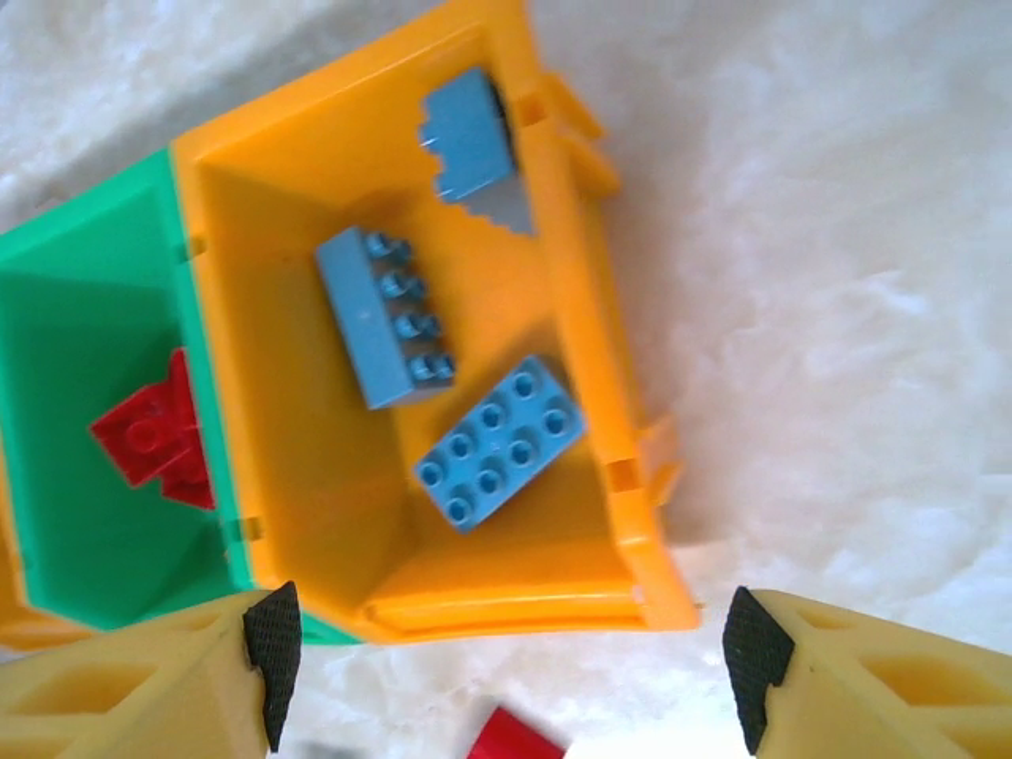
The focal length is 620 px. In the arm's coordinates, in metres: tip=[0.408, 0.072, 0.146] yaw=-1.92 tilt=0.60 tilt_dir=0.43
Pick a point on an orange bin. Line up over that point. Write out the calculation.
Orange bin: pixel (522, 601)
Spot straight below the gripper: (615, 528)
Offset right in the picture ≈ -0.039 m
Offset up in the picture ≈ -0.036 m
Picture right, in the arm's axes = (cos(yaw), sin(yaw)) = (cos(-1.92), sin(-1.92)) = (-0.342, -0.940)
Picture up, in the arm's axes = (-sin(yaw), cos(yaw)) = (0.940, -0.342)
Move = offset right · picture right + offset up · picture up = -0.039 · (-0.342, -0.940) + (-0.036) · (0.940, -0.342) = (-0.021, 0.049) m
Target = tip + move = (0.408, 0.072) + (-0.021, 0.049) = (0.387, 0.121) m
Length of the move = √((-0.021)² + 0.049²) = 0.053 m
Lined up before moving (within 0.02 m)? 0.053 ≥ 0.02, so no
